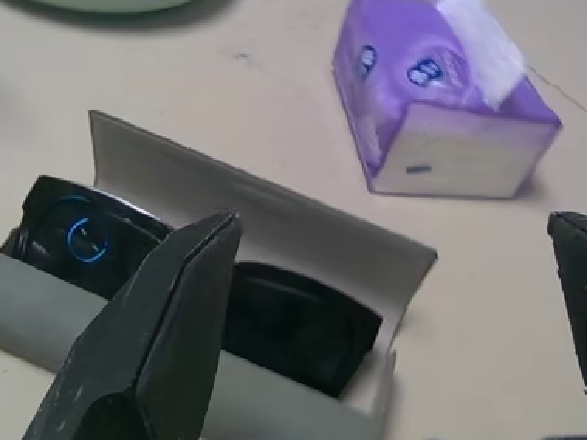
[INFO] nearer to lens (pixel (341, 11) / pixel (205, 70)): Pixel (205, 70).
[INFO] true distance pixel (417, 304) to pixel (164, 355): 0.212 m.
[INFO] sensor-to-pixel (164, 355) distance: 0.087 m.
